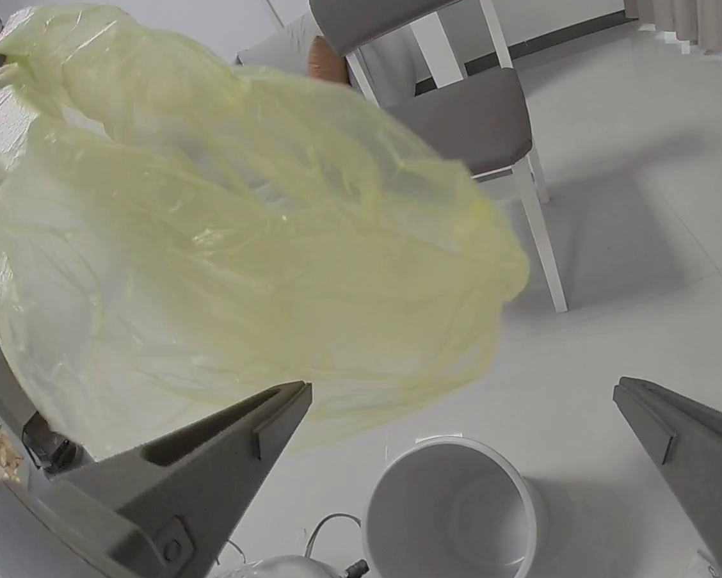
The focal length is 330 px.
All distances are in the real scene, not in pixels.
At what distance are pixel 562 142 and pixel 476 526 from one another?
113.5 cm

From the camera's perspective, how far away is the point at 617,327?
0.54 meters

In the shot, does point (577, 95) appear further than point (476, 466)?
Yes

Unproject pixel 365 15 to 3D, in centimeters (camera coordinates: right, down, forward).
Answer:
(-2.6, -56.4, 55.8)

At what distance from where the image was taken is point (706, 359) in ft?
1.27

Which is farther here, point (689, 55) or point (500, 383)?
point (689, 55)

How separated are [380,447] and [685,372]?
25.15 inches

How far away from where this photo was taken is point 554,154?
0.91 m

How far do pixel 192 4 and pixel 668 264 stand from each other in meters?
2.77

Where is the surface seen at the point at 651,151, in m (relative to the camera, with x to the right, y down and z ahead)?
(0.845, -0.384, 0.666)

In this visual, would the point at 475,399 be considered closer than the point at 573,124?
Yes

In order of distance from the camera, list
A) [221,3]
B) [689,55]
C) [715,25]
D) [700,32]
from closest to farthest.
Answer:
1. [715,25]
2. [700,32]
3. [689,55]
4. [221,3]

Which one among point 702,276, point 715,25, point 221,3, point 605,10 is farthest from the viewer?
point 221,3

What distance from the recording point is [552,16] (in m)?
1.28

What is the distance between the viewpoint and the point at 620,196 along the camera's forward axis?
26.43 inches

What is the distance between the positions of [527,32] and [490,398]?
6.660ft

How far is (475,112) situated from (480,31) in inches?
64.93

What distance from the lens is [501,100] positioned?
1.490 feet

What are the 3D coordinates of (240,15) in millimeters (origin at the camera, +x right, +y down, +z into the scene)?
(-877, -1615, 1658)

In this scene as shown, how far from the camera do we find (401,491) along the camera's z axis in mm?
471

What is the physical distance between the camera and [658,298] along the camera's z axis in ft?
1.64

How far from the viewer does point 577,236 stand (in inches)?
27.64

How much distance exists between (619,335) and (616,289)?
11.2cm
